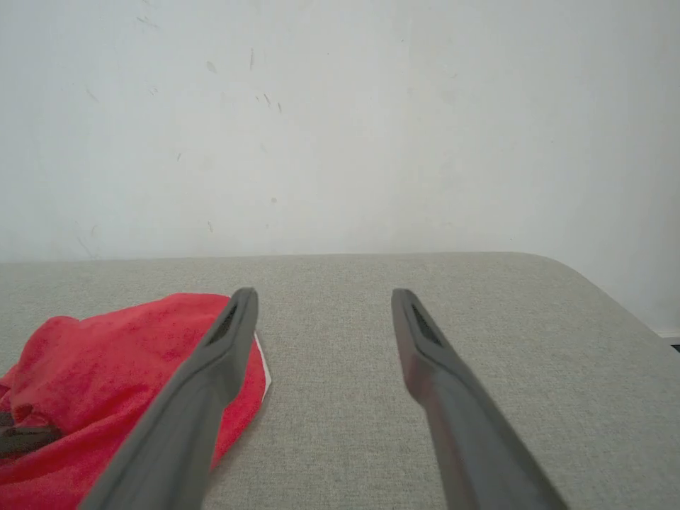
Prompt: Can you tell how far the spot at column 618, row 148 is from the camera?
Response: 0.572 m

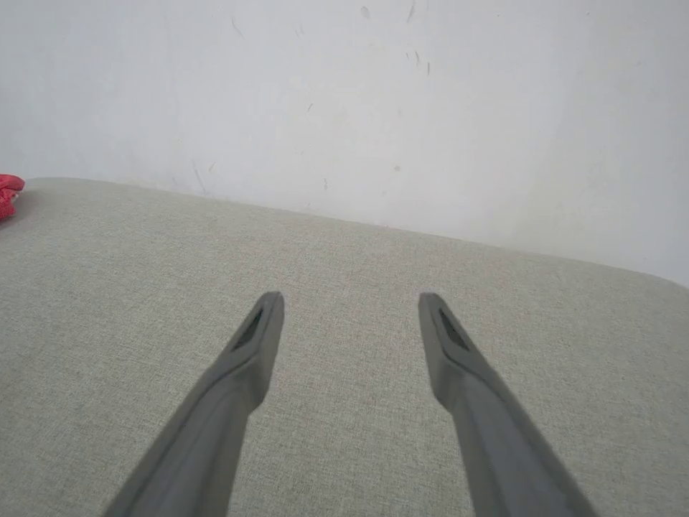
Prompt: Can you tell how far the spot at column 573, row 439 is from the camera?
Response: 0.235 m

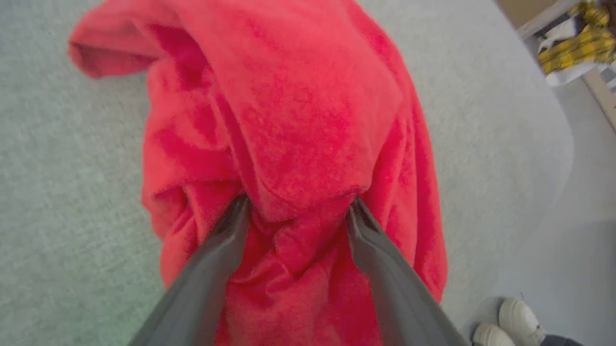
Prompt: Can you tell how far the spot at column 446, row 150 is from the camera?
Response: 0.213 m

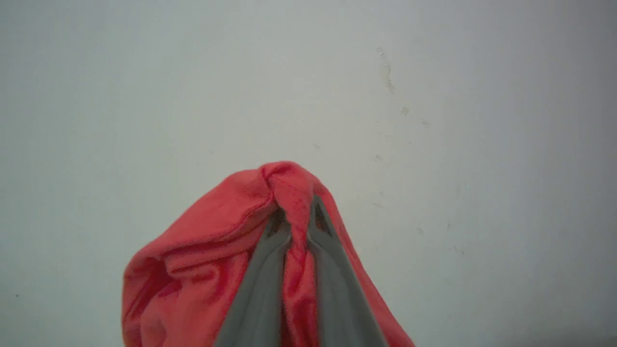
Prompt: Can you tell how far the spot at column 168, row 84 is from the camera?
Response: 0.433 m

